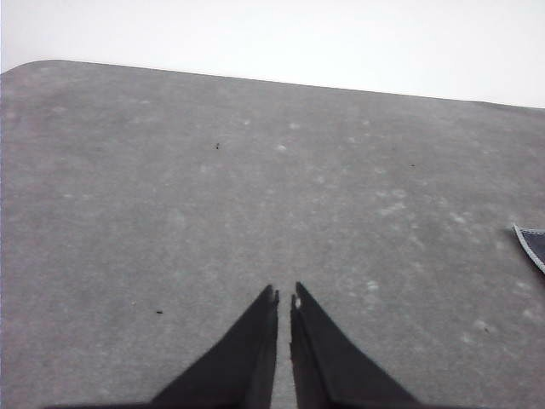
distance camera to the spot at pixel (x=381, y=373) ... 0.078 m.
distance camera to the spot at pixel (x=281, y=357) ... 0.234 m.
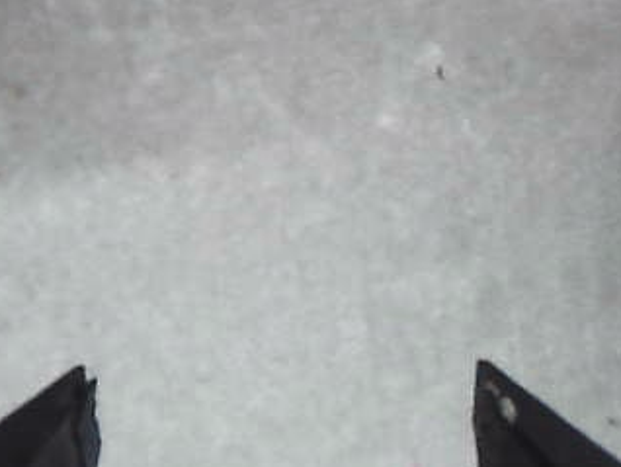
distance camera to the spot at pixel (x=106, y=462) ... 0.225 m.
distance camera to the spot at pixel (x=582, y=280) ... 0.274 m.
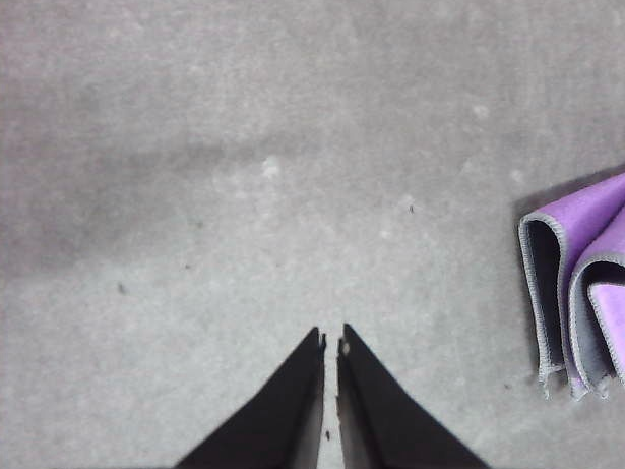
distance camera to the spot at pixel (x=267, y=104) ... 0.226 m.
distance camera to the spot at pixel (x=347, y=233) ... 0.241 m.
